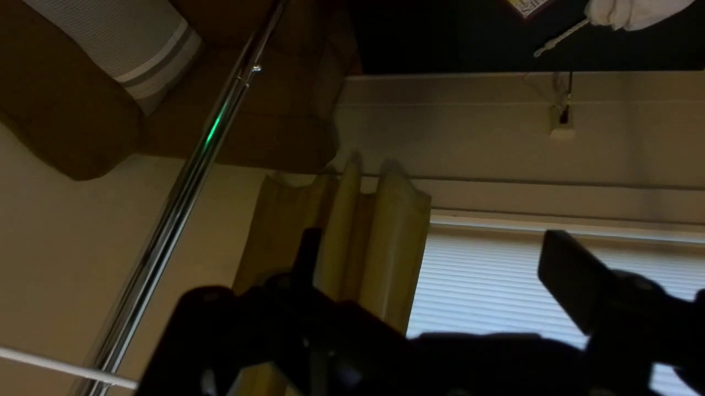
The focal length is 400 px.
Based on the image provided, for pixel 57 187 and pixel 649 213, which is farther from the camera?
pixel 57 187

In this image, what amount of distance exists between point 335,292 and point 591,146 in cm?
93.6

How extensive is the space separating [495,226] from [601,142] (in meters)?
0.455

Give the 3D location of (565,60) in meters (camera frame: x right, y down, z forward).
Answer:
(0.556, -0.369, 1.067)

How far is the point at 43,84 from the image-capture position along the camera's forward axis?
1.107 m

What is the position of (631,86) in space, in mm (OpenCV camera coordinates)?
(929, -381, 1360)

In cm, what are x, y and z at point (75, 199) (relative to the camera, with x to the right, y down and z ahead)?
(-95.4, -0.2, 138.1)

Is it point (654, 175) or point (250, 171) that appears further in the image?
point (250, 171)

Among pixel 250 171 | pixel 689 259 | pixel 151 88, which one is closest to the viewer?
pixel 689 259

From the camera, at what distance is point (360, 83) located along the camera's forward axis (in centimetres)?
166.4

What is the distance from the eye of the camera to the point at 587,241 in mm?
1128

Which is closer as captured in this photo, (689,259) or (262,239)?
(689,259)

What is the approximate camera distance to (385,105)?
158.0cm

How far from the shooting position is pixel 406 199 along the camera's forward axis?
1221 mm

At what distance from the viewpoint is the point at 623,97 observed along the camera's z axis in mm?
1349

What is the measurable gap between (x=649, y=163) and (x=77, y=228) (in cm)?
185.9

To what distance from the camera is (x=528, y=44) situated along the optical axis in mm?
1051

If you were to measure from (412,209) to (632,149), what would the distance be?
27.96 inches

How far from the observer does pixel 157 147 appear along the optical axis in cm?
131.8

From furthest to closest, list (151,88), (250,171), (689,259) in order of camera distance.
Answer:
(250,171)
(151,88)
(689,259)

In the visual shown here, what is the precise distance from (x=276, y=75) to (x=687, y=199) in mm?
1212

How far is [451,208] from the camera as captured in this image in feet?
4.215

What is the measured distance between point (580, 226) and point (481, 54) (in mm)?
552
